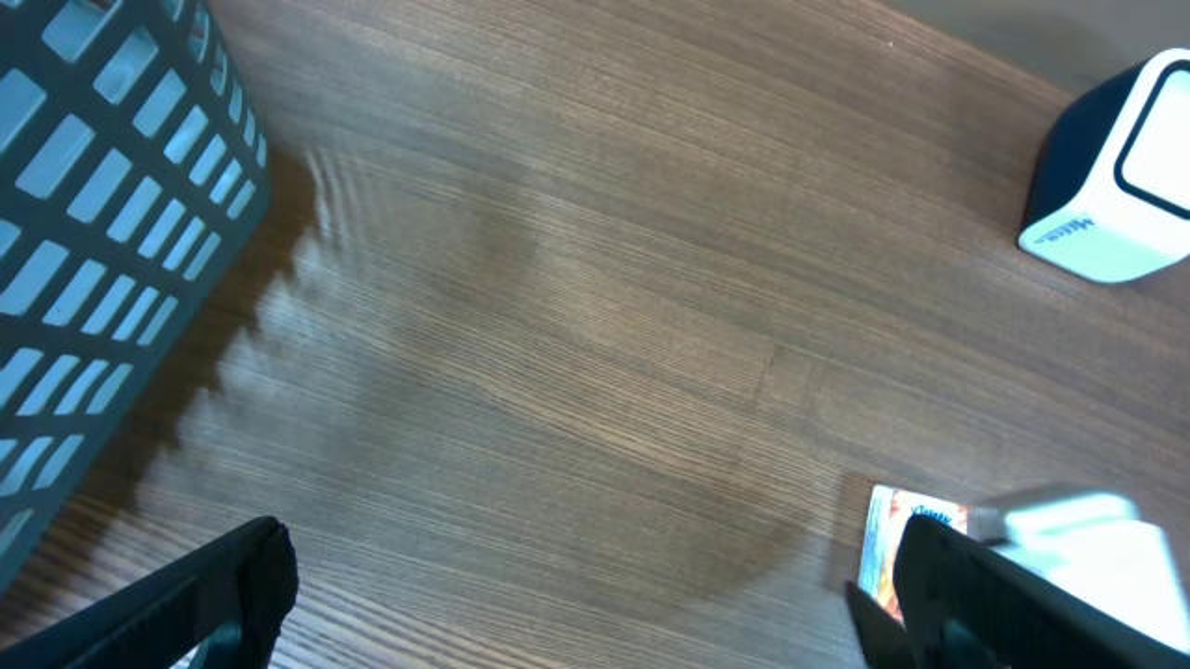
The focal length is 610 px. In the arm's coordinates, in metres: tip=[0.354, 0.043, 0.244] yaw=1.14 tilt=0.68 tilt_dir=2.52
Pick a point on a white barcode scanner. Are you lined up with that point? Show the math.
White barcode scanner: pixel (1109, 197)
Spot straight below the gripper: (523, 485)
Offset right in the image ≈ 0.353 m
Offset up in the image ≈ 0.176 m
Image right, in the arm's axes = (cos(yaw), sin(yaw)) = (cos(1.14), sin(1.14)) = (0.418, 0.909)
Image up, in the arm's axes = (-sin(yaw), cos(yaw)) = (-0.909, 0.418)
Move = offset right × image right + offset up × image up = 0.353 × (0.418, 0.909) + 0.176 × (-0.909, 0.418) = (-0.012, 0.394) m
Goal = tip + move = (0.354, 0.043) + (-0.012, 0.394) = (0.342, 0.437) m
Length of the move = √((-0.012)² + 0.394²) = 0.394 m
Lined up (within 0.02 m)? 0.394 ≥ 0.02, so no
